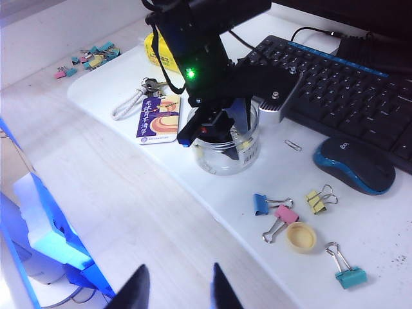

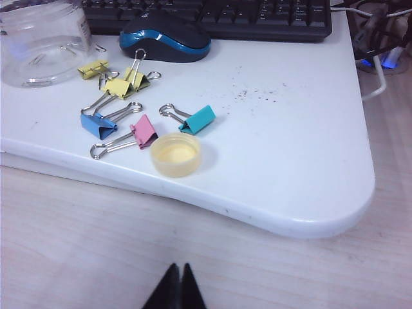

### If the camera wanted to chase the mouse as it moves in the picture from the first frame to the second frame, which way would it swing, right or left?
left

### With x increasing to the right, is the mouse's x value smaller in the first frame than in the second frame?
no

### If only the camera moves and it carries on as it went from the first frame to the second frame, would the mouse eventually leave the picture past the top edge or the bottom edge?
the top edge

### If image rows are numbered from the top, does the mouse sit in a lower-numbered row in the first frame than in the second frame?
no

